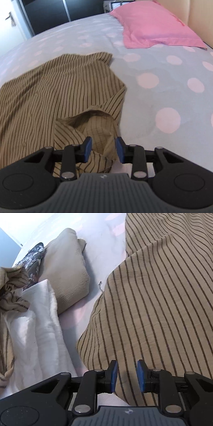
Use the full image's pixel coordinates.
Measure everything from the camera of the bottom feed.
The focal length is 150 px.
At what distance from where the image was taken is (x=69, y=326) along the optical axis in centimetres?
29.6

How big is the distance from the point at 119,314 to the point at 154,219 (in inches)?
11.82

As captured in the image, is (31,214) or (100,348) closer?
(100,348)

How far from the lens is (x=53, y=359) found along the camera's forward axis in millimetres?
206

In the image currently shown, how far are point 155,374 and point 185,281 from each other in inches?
7.13

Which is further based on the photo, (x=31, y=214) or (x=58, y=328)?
(x=31, y=214)

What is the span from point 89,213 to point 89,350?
0.665 m

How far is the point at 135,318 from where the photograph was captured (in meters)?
0.231

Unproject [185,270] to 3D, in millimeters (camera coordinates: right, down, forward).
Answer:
(130, -85, 228)

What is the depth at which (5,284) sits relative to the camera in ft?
0.626

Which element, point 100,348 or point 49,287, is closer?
point 100,348

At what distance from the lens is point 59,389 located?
0.077 m

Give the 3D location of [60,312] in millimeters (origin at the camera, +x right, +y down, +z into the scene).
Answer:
(-97, -14, 317)

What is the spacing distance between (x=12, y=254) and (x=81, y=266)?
2237 millimetres

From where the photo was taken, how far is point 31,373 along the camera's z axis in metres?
0.167

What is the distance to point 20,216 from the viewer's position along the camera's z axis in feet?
5.426

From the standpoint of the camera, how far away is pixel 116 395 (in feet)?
0.631
